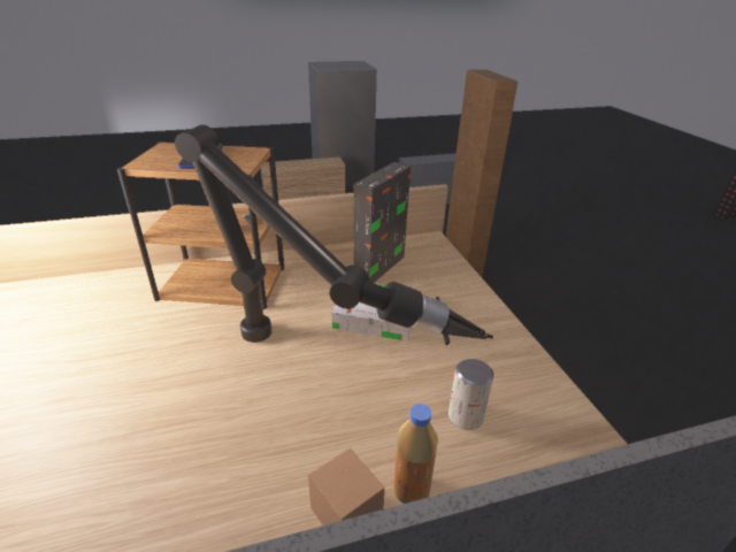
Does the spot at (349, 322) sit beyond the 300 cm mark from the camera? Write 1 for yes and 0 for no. 0
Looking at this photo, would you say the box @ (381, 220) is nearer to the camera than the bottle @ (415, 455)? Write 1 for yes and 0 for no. 0
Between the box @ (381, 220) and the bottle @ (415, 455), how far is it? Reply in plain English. The box @ (381, 220) lies at a distance from the bottle @ (415, 455) of about 64.7 cm.
